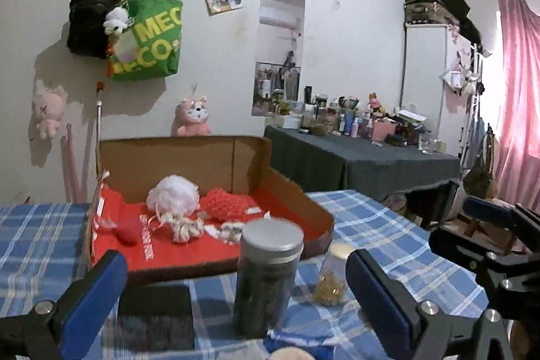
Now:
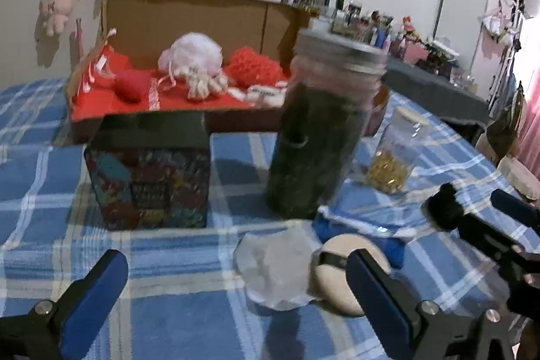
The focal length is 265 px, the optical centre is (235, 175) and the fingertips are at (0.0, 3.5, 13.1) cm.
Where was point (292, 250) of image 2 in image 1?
out of view
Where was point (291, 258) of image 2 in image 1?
out of view
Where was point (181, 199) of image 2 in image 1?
[177, 336]
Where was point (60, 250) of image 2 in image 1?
out of view
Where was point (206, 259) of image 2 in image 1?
out of view
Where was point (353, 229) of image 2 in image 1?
[291, 343]
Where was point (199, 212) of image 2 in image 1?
[189, 341]
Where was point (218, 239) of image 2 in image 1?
[202, 356]
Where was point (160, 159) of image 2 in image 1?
[163, 320]
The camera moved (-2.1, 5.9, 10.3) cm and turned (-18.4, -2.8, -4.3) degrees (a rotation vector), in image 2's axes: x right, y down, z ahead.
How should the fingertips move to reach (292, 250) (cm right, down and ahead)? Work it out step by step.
Match in image 1: out of view, so can't triangulate
Depth ~ 15.6 cm
Right of the camera ~ 3.5 cm
Down from the camera ~ 4.6 cm
From the fingertips = (right, down, depth) - fingertips = (3.5, 4.6, 15.6) - (0.0, 3.5, 13.1) = (3.5, 1.1, 2.5) cm
Is that point where the fingertips would close? no
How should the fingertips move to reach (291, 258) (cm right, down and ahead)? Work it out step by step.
Match in image 1: out of view, so can't triangulate
Depth ~ 15.0 cm
Right of the camera ~ 3.3 cm
Down from the camera ~ 4.9 cm
From the fingertips = (right, down, depth) - fingertips = (3.3, 4.9, 15.0) - (0.0, 3.5, 13.1) = (3.3, 1.4, 1.9) cm
Is that point where the fingertips would close? no
